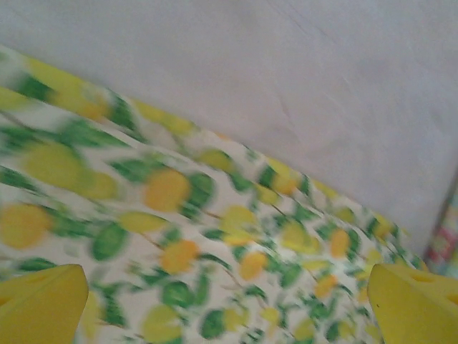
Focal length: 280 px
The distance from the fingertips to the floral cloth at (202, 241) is 0.077 m.
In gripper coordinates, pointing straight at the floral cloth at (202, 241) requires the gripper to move down.
